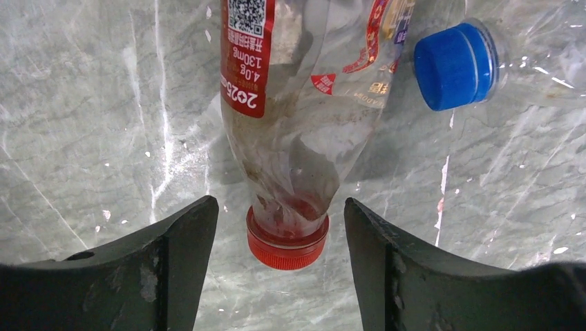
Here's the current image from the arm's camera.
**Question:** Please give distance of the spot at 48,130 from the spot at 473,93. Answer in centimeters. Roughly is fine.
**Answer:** 19 cm

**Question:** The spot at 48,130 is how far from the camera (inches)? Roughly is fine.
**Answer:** 6 in

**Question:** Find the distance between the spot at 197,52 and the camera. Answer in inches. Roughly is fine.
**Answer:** 5 in

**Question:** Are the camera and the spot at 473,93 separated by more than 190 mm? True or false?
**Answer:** false

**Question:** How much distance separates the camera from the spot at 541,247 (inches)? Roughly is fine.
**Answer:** 8 in

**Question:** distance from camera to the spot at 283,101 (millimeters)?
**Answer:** 89 mm

